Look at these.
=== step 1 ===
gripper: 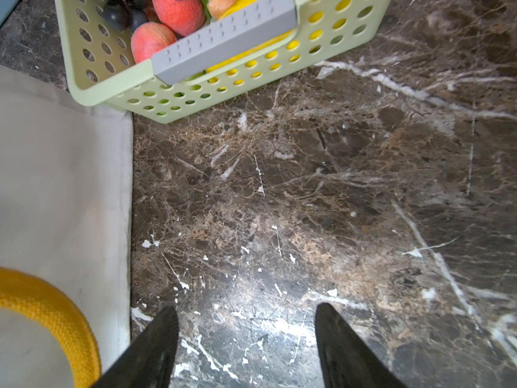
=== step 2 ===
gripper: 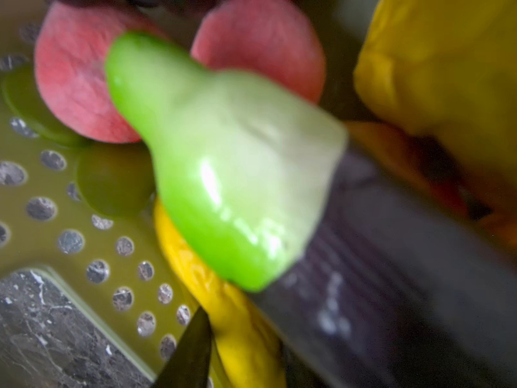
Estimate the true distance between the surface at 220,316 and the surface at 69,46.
0.092 m
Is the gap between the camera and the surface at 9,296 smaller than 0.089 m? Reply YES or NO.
NO
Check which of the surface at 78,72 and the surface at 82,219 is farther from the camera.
the surface at 82,219
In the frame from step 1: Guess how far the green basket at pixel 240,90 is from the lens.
0.181 m
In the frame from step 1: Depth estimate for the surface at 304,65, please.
0.172 m
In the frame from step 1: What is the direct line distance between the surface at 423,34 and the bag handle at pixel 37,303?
0.293 m
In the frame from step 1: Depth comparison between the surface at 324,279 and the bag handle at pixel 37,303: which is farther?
the surface at 324,279
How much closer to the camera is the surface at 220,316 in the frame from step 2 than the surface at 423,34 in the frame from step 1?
0.083 m
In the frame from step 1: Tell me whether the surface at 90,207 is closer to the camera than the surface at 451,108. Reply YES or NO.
NO
